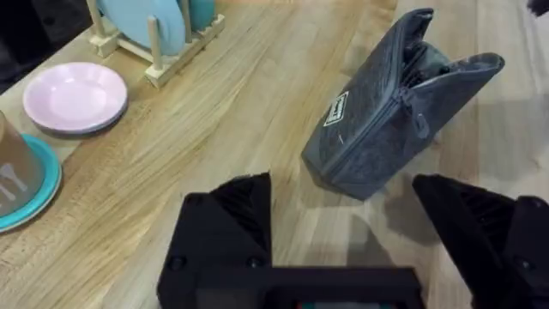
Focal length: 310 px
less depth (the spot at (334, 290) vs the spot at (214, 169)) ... the spot at (334, 290)
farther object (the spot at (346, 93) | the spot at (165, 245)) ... the spot at (346, 93)
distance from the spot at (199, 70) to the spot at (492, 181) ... 0.34 m
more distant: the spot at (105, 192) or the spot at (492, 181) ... the spot at (492, 181)
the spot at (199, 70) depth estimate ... 0.34 m
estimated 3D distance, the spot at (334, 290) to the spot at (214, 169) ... 0.20 m
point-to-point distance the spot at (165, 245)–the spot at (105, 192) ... 0.07 m
